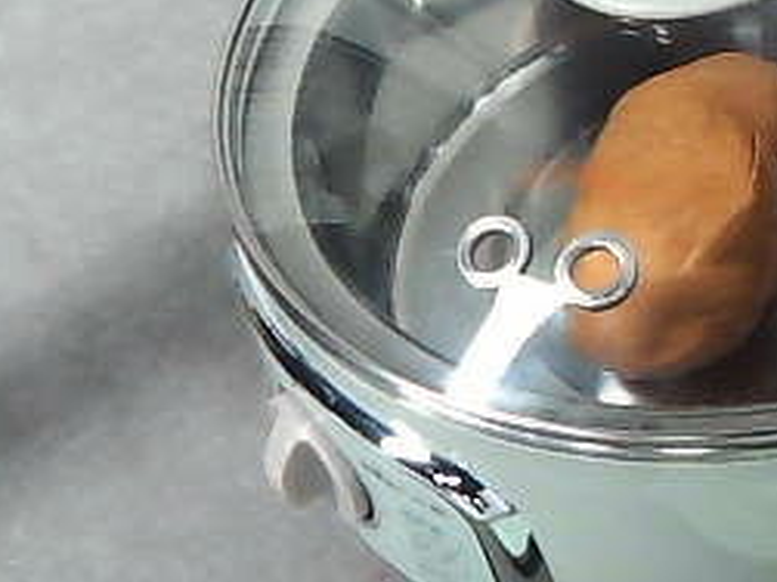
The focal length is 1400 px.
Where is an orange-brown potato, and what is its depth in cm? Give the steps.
Pixel: (698, 171)
Edges: (642, 375), (742, 56)
Span in pixels = √((742 − 642)² + (375 − 56)²) = 334 px
Real span ≈ 8.6 cm
Distance from the camera = focal length × real span ÷ span in pixels = 1400 × 8.6 ÷ 334 = 36.0 cm
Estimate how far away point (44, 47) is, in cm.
62.6
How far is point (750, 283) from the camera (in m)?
0.344
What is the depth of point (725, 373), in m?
0.370
